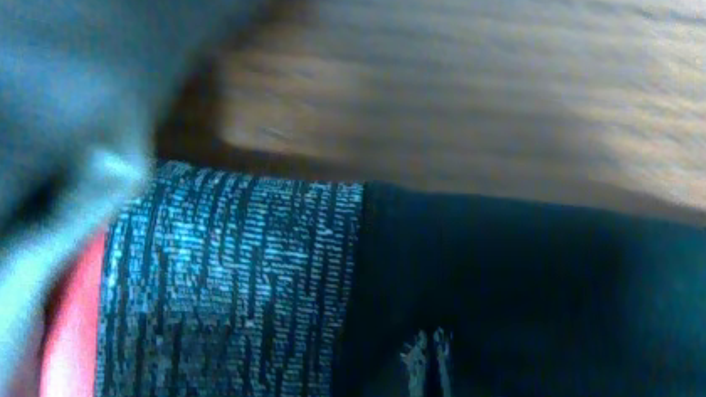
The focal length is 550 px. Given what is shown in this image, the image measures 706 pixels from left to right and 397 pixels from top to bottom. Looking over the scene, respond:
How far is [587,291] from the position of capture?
0.337 feet

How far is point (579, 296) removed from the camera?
4.05 inches

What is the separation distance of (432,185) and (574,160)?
0.03 meters

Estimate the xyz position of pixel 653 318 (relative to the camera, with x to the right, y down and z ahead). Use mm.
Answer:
(59, 24, 101)

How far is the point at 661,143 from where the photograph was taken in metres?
0.11

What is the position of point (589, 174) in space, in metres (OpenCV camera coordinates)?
(0.049, -0.005, 0.108)

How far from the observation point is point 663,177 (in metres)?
0.11

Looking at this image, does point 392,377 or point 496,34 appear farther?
point 496,34

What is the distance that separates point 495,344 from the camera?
4.01 inches

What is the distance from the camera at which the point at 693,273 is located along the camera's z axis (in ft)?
0.34

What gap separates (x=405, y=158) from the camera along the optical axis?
0.363ft

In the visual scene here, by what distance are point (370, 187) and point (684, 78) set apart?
0.248 feet

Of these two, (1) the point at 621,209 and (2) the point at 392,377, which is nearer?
(2) the point at 392,377

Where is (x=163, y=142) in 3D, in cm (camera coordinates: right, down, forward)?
(-3.7, -1.1, 11.4)

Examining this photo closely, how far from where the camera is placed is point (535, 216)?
105mm

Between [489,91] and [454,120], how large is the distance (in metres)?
0.01

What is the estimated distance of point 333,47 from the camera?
0.384 ft

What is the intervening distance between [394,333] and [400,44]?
6.0 cm

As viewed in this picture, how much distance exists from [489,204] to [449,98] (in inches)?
0.96

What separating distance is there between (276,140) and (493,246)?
4.8 cm

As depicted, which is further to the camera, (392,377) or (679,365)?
(679,365)
